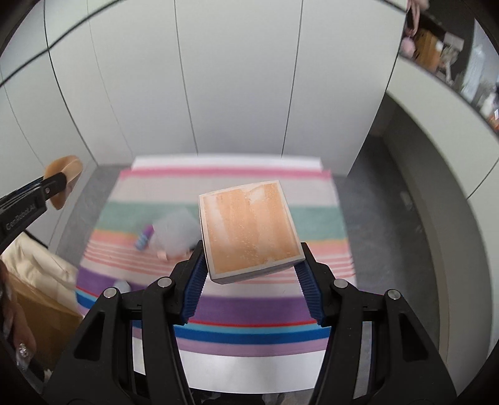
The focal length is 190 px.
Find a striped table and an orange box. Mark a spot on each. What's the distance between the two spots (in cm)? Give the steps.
Striped table: at (225, 181), depth ≈ 45.1 cm
Orange box: at (249, 231), depth ≈ 10.0 cm
Gap in the image plane ≈ 8.2 cm
Depth gap = 45.1 − 10.0 = 35.1 cm
Straight-line distance = √(gap in the image plane² + depth gap²) = √(8.2² + 35.1²) = 36.0 cm
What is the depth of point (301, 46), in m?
0.533
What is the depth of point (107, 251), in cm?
32.9
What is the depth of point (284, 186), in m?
0.444
